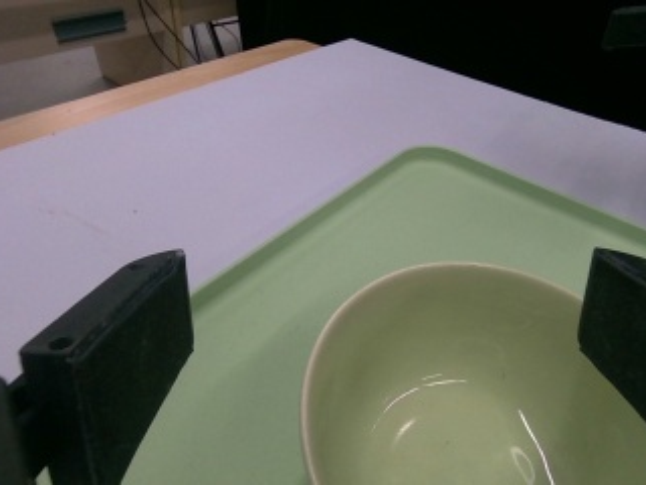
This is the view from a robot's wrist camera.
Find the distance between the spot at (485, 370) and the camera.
approx. 18.8 centimeters
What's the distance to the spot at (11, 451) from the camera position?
approx. 4.6 centimeters
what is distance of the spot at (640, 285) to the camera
approx. 7.8 centimeters
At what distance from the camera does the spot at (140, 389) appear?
approx. 6.8 centimeters
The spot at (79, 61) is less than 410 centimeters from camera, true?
yes
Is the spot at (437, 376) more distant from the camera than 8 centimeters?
yes
